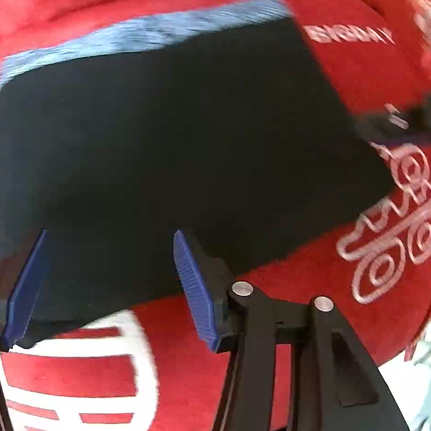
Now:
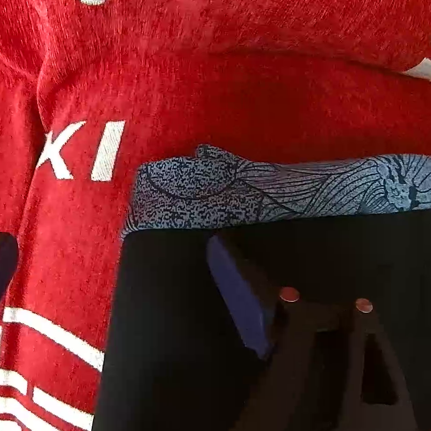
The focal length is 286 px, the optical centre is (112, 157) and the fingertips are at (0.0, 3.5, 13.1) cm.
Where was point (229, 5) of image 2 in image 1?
out of view
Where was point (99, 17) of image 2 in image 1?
out of view
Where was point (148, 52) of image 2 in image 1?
[9, 32]
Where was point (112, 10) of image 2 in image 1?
out of view
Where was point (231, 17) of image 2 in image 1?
out of view
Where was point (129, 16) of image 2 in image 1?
out of view
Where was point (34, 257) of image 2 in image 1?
out of view
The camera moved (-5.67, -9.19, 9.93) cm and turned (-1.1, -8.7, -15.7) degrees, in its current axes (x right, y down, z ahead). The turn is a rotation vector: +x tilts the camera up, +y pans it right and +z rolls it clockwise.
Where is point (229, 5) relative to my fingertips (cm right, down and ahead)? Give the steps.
Same point in image 1: out of view, so can't triangulate
Estimated depth ≈ 14.3 cm
Right of the camera ≈ 7.0 cm
Down from the camera ≈ -9.1 cm
From the fingertips = (right, down, depth) - fingertips = (7.0, -9.1, 14.3) - (0.0, 3.5, 13.1) = (7.0, -12.6, 1.2) cm
Would the fingertips close on that exact spot? no
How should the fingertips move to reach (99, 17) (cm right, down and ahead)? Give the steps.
Same point in image 1: out of view, so can't triangulate
Estimated depth ≈ 16.9 cm
Right of the camera ≈ -0.8 cm
Down from the camera ≈ -9.0 cm
From the fingertips = (right, down, depth) - fingertips = (-0.8, -9.0, 16.9) - (0.0, 3.5, 13.1) = (-0.8, -12.5, 3.8) cm
Would the fingertips close on that exact spot? no
